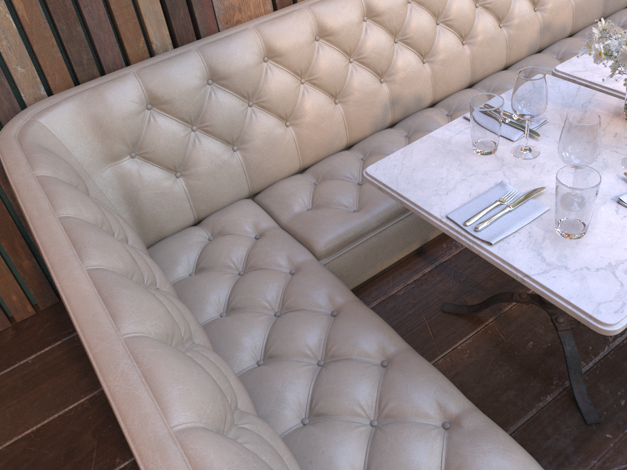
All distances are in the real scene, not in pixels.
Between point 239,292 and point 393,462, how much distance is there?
29.1 inches

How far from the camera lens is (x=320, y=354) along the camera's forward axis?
1741 mm

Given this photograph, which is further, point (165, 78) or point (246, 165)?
point (246, 165)

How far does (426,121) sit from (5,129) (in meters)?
1.61

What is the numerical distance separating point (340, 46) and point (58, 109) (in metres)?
1.08

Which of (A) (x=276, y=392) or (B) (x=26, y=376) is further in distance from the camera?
(B) (x=26, y=376)

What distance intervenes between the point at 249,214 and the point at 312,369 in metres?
0.73

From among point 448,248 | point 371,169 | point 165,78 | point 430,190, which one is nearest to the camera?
point 430,190

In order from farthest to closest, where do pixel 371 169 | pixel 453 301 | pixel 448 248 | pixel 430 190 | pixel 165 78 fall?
1. pixel 448 248
2. pixel 453 301
3. pixel 165 78
4. pixel 371 169
5. pixel 430 190

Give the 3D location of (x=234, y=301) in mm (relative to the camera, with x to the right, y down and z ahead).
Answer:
(-252, 210, 1923)

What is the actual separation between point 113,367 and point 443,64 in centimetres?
205

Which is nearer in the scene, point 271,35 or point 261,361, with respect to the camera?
point 261,361

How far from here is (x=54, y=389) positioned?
2.15 meters

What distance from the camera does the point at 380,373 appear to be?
165 centimetres

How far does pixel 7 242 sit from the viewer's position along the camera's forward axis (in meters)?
2.24

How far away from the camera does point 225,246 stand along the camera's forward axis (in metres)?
2.10

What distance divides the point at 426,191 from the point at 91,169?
112 centimetres

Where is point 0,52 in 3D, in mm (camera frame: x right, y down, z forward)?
(-1018, -592, 1915)

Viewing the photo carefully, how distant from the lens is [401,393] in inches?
61.8

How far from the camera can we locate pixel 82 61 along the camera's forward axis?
80.9 inches

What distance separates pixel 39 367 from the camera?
224 cm

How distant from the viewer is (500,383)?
191 cm

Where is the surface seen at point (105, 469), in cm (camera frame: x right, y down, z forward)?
(-63, 71, 189)
